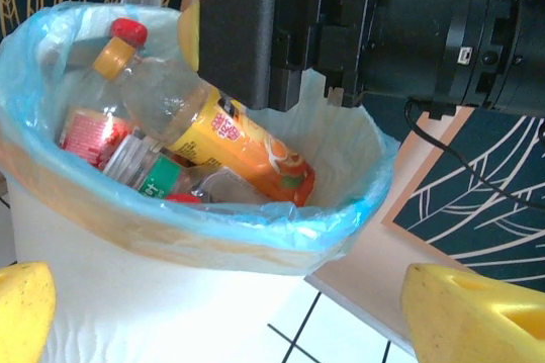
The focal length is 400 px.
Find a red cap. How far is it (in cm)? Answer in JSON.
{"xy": [126, 28], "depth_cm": 33.4}
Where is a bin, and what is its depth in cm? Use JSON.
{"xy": [167, 286], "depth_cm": 20.3}
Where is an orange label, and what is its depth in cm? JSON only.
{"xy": [222, 137], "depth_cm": 30.3}
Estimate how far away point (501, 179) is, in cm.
43.7
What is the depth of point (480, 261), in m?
0.479
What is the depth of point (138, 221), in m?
0.170
